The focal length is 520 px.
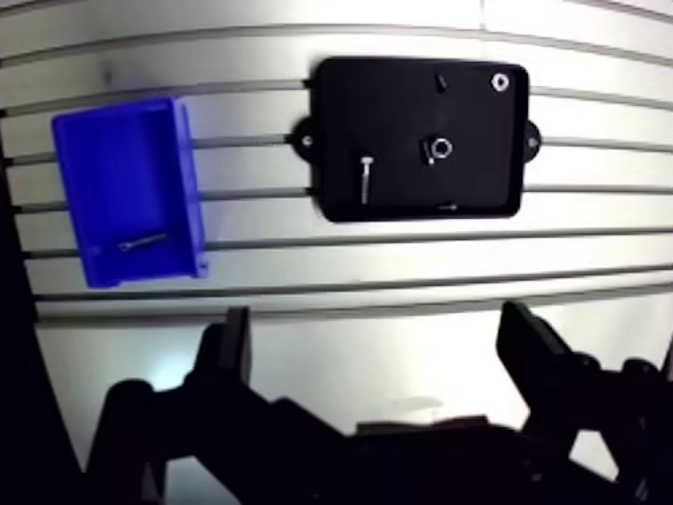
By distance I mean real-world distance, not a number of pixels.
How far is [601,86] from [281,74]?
33.1 cm

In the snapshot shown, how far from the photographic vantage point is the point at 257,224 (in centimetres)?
48.5

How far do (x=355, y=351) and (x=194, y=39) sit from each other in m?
0.35

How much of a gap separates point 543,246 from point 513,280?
5.0 cm

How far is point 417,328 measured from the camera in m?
0.54

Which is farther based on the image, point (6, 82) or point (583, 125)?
point (583, 125)

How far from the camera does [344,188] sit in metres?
0.48

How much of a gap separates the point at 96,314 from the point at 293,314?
0.687ft

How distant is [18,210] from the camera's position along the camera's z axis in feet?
1.48

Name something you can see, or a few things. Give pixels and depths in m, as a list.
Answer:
- blue bin (116, 161): 0.440 m
- small fastener (141, 242): 0.466 m
- black tray (391, 96): 0.450 m
- tabletop (606, 242): 0.542 m

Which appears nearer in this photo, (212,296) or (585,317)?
(212,296)

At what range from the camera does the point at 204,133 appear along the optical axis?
445mm

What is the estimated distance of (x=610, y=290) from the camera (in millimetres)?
568

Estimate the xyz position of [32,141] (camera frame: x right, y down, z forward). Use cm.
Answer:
(-28.7, -10.8, 42.3)

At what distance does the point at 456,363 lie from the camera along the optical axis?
0.56 m

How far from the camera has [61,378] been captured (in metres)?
0.51

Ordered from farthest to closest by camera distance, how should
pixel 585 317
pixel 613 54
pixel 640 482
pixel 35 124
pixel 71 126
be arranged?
1. pixel 585 317
2. pixel 613 54
3. pixel 35 124
4. pixel 71 126
5. pixel 640 482

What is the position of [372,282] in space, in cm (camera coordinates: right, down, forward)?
(3.7, 3.1, 52.6)
